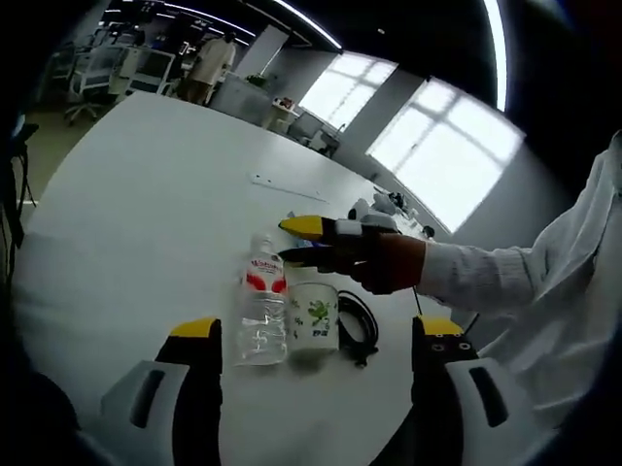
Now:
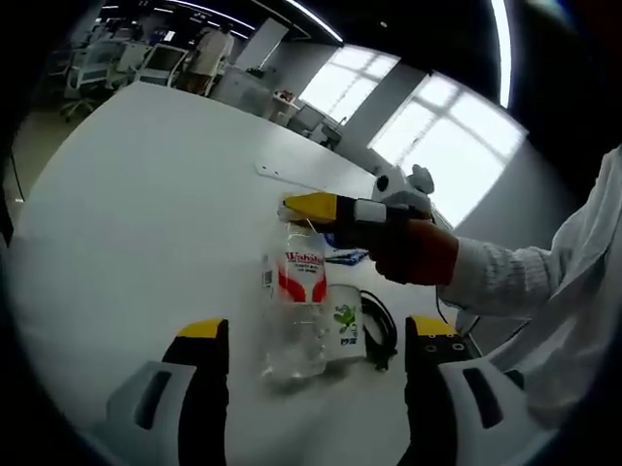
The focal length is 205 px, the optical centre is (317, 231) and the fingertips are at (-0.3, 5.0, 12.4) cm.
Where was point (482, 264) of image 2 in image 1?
[453, 265]
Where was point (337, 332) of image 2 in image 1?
[310, 324]
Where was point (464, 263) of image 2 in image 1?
[435, 264]
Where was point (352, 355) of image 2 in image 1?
[323, 347]
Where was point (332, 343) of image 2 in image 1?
[304, 334]
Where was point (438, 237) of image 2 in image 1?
[405, 245]
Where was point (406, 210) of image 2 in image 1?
[376, 227]
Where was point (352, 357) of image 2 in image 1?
[323, 349]
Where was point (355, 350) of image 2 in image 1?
[326, 342]
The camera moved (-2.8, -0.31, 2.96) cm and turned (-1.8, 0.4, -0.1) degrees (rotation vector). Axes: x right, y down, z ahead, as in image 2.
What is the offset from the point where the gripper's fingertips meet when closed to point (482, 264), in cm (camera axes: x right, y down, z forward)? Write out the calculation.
Match in image 1: (453, 265)
Lens distortion: too large to triangulate
Estimated depth ≈ 19.0 cm
Right of the camera ≈ 20.4 cm
Down from the camera ≈ 4.1 cm
Offset = (right, down, depth) - fingertips = (20.4, 4.1, 19.0) - (-0.3, 5.0, 12.4) = (20.7, -0.9, 6.6) cm
Would closing now pinch that exact spot? no
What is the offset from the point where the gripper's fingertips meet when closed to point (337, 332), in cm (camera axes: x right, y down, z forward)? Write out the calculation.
Match in image 1: (310, 324)
Lens distortion: too large to triangulate
Estimated depth ≈ 17.9 cm
Right of the camera ≈ 1.9 cm
Down from the camera ≈ 9.7 cm
Offset = (right, down, depth) - fingertips = (1.9, 9.7, 17.9) - (-0.3, 5.0, 12.4) = (2.2, 4.7, 5.5) cm
Would closing now pinch that exact spot? no
